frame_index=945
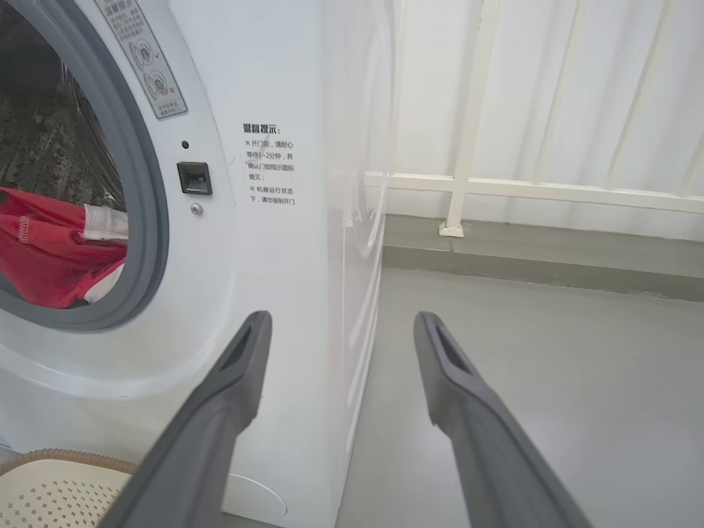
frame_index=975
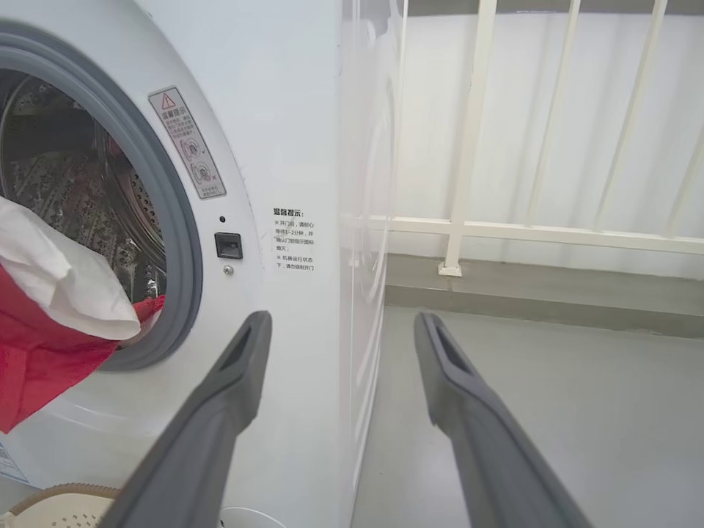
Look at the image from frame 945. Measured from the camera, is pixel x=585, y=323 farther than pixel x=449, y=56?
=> No
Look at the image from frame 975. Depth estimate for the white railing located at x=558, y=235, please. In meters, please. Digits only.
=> 1.160
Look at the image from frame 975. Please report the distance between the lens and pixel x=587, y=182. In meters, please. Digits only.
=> 1.156
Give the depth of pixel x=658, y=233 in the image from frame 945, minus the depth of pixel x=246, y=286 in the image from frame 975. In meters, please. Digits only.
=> 0.911
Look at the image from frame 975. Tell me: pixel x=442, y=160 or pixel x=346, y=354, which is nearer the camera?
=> pixel x=346, y=354
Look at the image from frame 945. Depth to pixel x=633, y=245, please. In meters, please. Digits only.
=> 1.159
